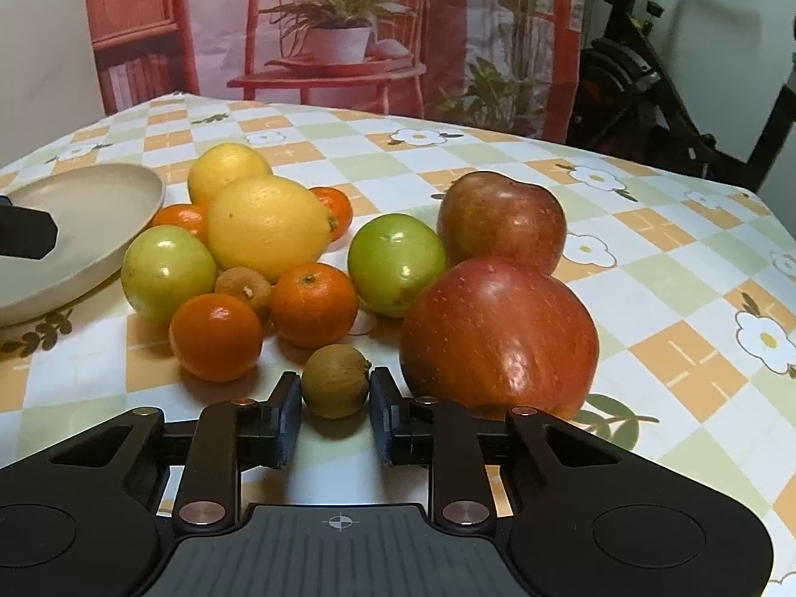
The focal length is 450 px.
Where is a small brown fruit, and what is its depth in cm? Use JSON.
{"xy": [336, 378], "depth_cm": 14.1}
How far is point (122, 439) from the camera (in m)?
0.080
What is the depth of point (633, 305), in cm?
20.9
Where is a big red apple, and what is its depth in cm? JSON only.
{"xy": [499, 335], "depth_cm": 12.3}
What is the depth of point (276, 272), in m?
0.216
